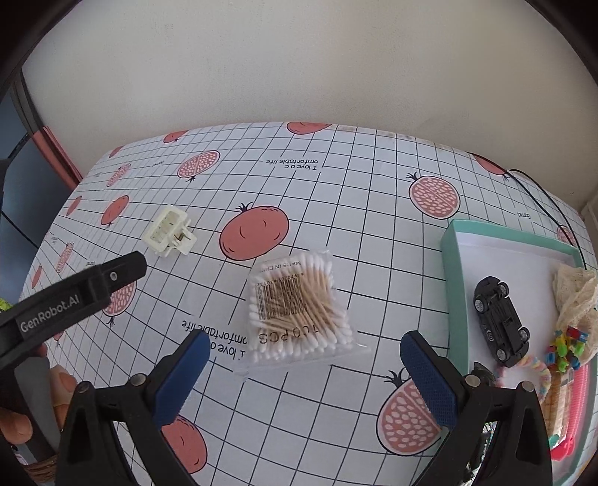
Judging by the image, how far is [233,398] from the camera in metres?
0.147

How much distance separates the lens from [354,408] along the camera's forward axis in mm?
135

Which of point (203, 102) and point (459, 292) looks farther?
point (203, 102)

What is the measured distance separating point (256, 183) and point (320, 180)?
7.4 centimetres

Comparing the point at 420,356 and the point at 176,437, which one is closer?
the point at 420,356

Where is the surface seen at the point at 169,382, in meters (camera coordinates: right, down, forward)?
(-0.048, 0.042, 0.065)

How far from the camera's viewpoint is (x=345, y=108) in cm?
32.9

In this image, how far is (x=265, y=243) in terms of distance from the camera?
21.0cm

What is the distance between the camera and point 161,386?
6.0 cm

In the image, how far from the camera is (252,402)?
14.5 centimetres

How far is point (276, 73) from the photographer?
0.297m

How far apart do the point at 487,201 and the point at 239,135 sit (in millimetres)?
372

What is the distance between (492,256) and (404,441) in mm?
182

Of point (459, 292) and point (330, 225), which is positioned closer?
point (459, 292)

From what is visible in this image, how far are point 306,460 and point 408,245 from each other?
0.195m

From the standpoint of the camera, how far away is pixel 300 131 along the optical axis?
0.981ft

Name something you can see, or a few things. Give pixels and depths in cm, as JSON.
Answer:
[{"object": "tray", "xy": [454, 277], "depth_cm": 15.3}, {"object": "swab pack", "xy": [299, 312], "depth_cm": 14.7}]

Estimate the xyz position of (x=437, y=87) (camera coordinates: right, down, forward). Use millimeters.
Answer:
(210, -278, 234)
